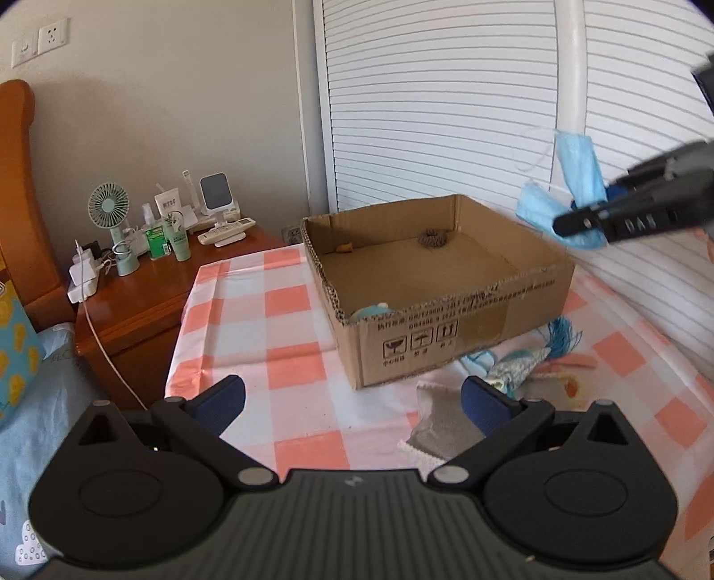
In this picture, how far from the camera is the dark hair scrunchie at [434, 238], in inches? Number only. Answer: 18.3
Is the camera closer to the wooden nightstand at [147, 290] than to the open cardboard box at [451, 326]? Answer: nope
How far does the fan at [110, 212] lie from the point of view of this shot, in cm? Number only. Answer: 56.7
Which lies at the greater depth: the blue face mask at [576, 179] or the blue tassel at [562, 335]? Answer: blue tassel
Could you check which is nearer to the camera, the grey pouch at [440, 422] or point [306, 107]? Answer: grey pouch at [440, 422]
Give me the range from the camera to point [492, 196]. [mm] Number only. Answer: 620
